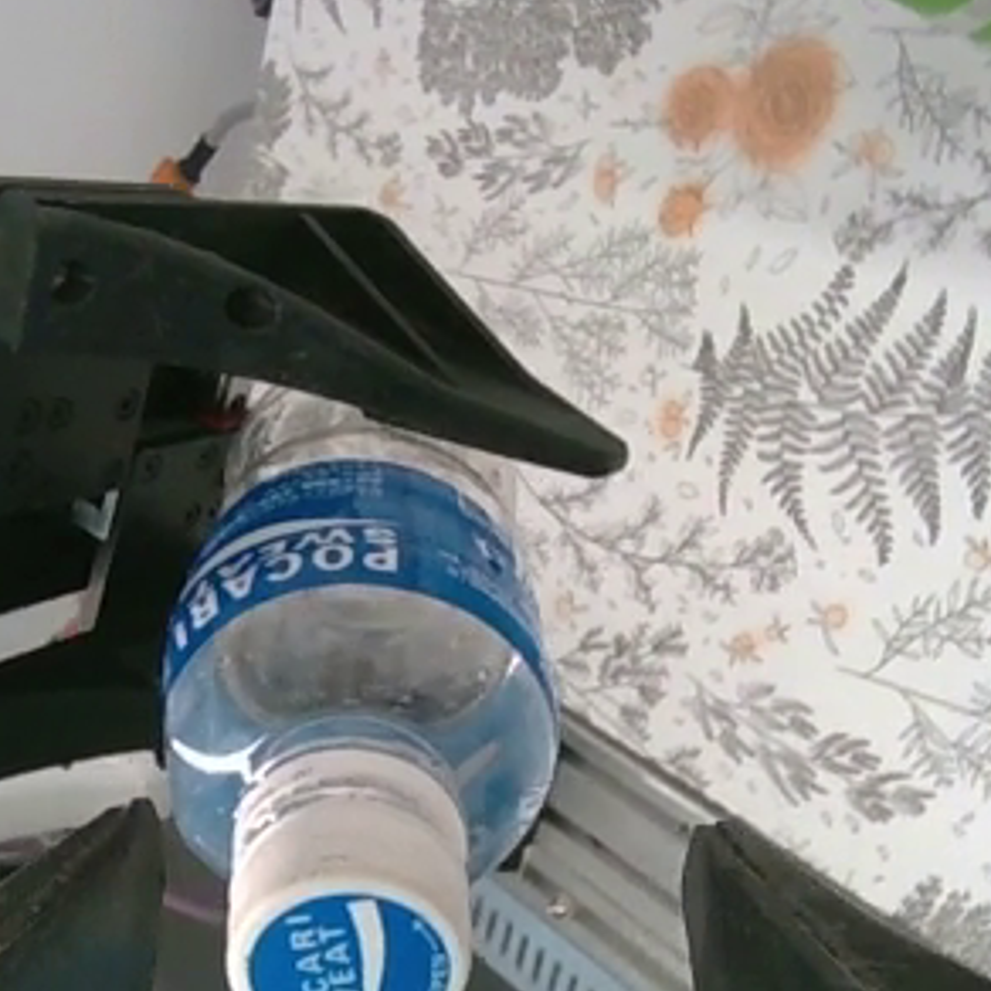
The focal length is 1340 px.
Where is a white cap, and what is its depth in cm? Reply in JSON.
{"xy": [351, 839], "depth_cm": 15.9}
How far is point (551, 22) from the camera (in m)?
0.572
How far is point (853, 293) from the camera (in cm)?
46.8
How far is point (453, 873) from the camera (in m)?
0.162
